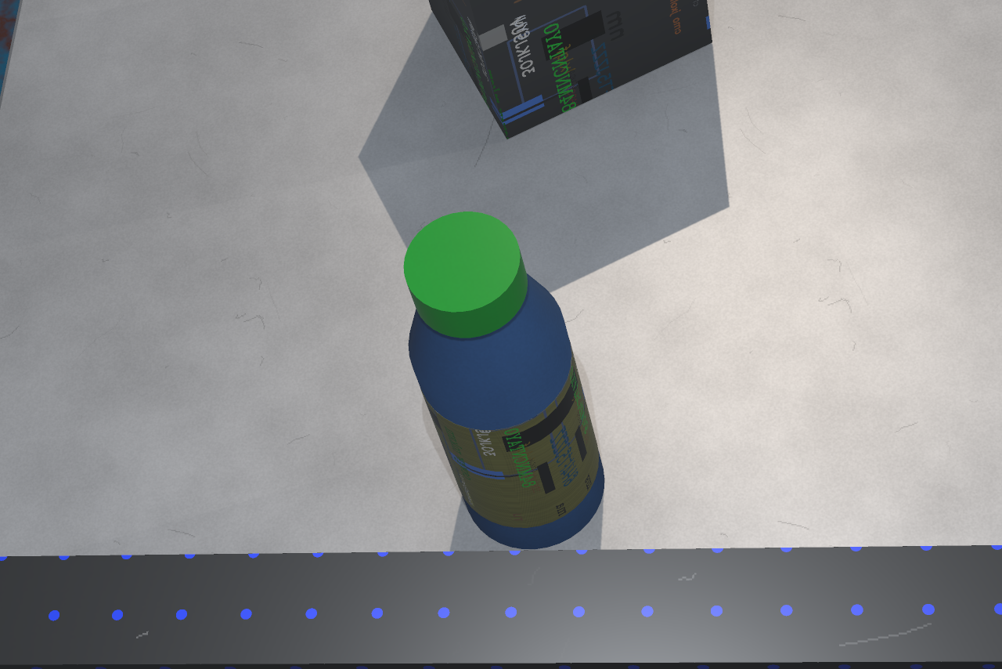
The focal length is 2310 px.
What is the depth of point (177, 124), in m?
0.783
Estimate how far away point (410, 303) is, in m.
0.732
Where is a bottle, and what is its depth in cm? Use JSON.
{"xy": [501, 383], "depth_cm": 60.2}
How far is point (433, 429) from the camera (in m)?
0.708
